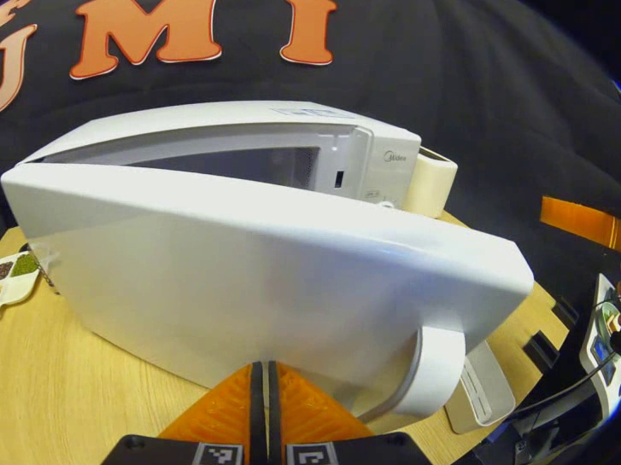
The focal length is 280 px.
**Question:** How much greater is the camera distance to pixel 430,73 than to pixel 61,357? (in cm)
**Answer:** about 54.1 centimeters

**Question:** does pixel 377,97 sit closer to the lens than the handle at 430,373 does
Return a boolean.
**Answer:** false

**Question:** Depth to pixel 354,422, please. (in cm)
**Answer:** about 8.1 centimeters

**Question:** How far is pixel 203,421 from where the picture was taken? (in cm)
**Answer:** about 7.3 centimeters

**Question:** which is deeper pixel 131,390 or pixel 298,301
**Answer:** pixel 131,390

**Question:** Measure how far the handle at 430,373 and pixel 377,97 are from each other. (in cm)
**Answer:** about 84.1 centimeters

